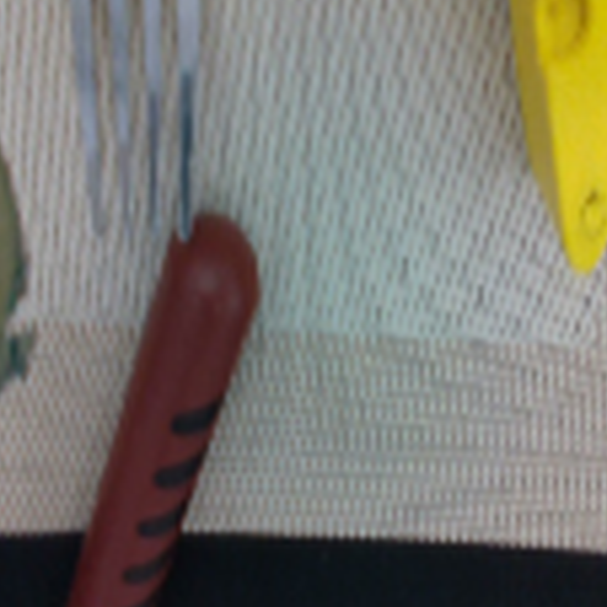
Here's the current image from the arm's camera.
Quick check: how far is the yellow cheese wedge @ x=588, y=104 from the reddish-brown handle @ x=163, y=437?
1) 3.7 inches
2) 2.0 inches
1) 3.7 inches
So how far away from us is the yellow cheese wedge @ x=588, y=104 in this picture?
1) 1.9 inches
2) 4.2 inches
2) 4.2 inches
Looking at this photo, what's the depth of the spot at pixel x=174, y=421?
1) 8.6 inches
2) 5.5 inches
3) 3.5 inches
2) 5.5 inches
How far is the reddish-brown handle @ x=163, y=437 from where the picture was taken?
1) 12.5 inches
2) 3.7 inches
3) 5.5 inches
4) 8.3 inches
3) 5.5 inches
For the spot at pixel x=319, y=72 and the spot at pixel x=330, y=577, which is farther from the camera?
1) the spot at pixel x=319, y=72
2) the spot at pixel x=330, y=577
2) the spot at pixel x=330, y=577
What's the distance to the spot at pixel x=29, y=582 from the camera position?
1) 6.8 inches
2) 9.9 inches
1) 6.8 inches
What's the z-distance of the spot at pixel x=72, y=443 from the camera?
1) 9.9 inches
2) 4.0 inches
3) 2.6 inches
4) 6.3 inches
4) 6.3 inches
